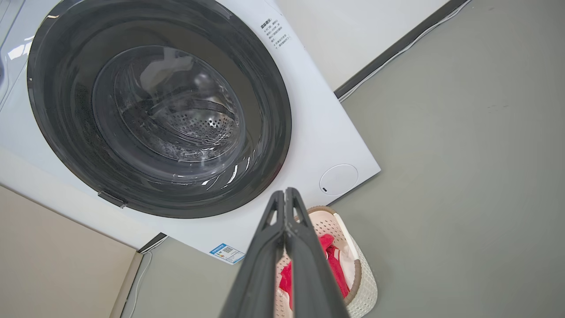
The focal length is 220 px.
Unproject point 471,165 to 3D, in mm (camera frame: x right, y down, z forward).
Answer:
(442, -21, 502)

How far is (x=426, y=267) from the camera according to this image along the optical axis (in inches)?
17.59

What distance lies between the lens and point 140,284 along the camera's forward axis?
4.558 ft

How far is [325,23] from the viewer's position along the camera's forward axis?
915mm

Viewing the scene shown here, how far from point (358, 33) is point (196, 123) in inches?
33.85

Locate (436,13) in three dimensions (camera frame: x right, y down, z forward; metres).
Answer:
(0.706, -0.743, 0.972)

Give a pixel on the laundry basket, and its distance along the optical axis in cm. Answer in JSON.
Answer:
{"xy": [364, 274], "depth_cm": 39.2}

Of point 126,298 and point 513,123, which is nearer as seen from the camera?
point 513,123

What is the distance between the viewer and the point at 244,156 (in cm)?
55.1

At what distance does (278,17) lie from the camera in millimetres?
396

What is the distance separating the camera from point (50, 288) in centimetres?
112.1

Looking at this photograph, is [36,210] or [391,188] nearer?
[391,188]

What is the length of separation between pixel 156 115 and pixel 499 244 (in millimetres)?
759

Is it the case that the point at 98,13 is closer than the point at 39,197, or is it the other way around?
the point at 98,13

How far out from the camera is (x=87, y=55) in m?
0.380

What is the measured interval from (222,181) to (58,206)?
1.440 meters

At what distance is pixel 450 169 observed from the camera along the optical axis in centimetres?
53.1

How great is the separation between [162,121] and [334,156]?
44.9 centimetres
